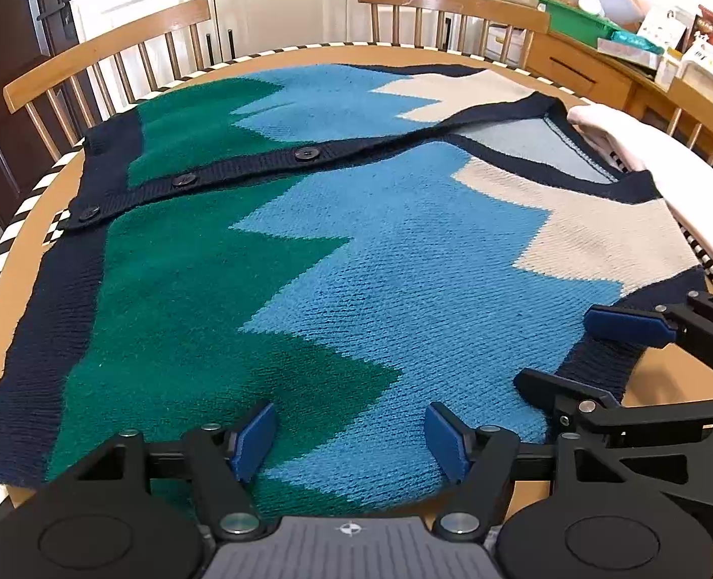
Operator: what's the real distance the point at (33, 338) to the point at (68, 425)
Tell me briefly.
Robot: The real-world distance between the point at (33, 338) and the point at (68, 425) is approximately 0.067 m.
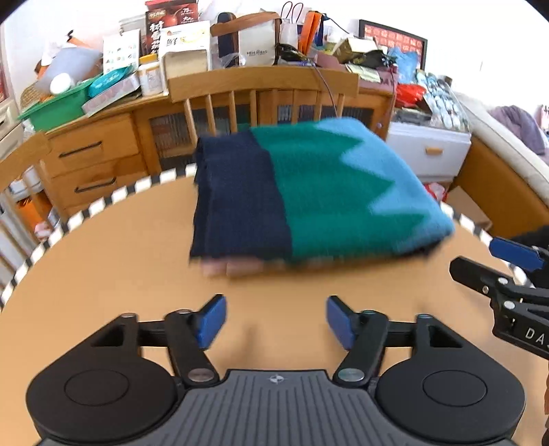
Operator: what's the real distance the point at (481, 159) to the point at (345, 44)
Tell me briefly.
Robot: The real-world distance between the point at (481, 159) and the point at (345, 44) is approximately 0.817 m.
